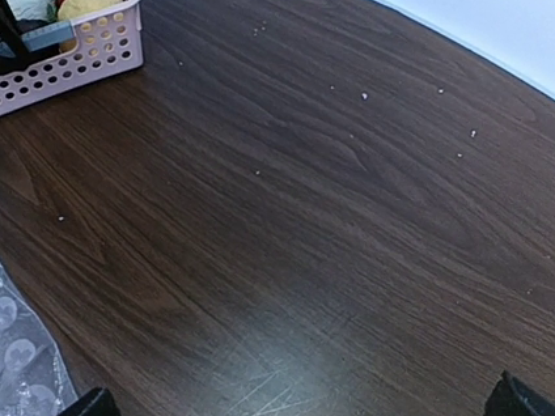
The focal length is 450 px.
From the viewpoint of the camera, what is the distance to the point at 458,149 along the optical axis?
15.13 inches

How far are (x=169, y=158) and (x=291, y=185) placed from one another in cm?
10.2

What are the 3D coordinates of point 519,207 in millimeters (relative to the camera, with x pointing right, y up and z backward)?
(216, -2, -358)

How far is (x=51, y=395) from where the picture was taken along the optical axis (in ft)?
0.807

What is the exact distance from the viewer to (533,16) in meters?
0.409

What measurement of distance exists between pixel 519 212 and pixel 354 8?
11.82 inches

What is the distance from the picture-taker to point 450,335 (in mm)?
297

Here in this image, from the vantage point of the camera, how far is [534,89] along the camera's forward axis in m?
0.443

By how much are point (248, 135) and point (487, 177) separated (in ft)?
0.716

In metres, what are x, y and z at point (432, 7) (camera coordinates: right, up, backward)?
(0.189, 0.243, -0.480)

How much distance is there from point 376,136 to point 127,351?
0.269 metres

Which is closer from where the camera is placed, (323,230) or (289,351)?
(289,351)

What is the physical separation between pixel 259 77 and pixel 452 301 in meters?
0.264

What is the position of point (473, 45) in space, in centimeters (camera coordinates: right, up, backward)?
(23.4, 19.3, -47.1)

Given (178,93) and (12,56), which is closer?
(12,56)

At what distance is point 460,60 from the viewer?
452 mm

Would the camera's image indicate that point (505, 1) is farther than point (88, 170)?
Yes

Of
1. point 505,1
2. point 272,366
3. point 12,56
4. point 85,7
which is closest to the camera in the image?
point 272,366

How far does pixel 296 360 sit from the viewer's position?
284 millimetres

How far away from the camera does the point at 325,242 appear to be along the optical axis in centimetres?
32.9

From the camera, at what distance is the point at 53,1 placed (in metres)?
0.380

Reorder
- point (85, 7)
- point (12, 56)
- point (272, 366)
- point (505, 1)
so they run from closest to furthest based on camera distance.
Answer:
point (272, 366) < point (12, 56) < point (85, 7) < point (505, 1)

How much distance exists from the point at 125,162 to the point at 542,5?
0.460m
